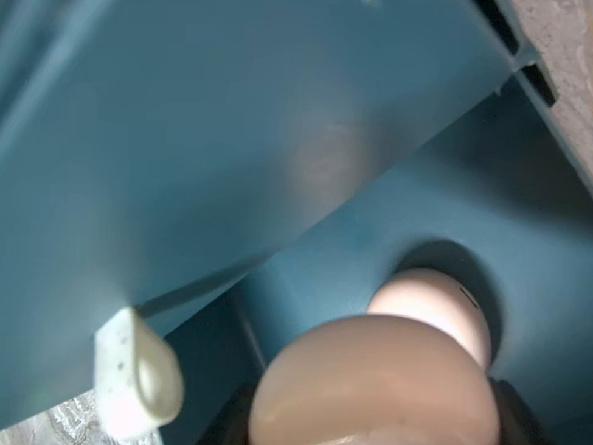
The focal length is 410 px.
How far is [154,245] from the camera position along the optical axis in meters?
0.074

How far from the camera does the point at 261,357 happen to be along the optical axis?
0.766 ft

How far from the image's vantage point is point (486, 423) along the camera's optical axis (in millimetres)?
77

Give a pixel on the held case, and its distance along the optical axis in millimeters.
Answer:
[371, 426], 75 millimeters

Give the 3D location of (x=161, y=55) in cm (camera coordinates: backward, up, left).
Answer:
(-3.9, 1.4, 1.2)

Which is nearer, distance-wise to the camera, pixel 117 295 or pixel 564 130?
pixel 117 295

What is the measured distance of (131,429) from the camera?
9.3 centimetres

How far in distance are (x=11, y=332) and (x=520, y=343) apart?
150mm

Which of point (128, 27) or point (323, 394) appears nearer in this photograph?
point (128, 27)

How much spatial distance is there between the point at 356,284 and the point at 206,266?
0.111 meters

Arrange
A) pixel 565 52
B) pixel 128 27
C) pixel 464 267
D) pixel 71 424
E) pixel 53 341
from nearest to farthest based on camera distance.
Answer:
1. pixel 128 27
2. pixel 53 341
3. pixel 565 52
4. pixel 464 267
5. pixel 71 424

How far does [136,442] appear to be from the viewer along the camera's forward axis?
1.077 feet

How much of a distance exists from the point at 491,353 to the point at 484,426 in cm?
7.5

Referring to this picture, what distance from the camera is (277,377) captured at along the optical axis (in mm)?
87

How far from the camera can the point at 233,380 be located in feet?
0.717

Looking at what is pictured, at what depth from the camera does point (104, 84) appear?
0.040 meters

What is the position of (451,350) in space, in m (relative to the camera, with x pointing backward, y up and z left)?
(-0.081, -0.024, -0.032)
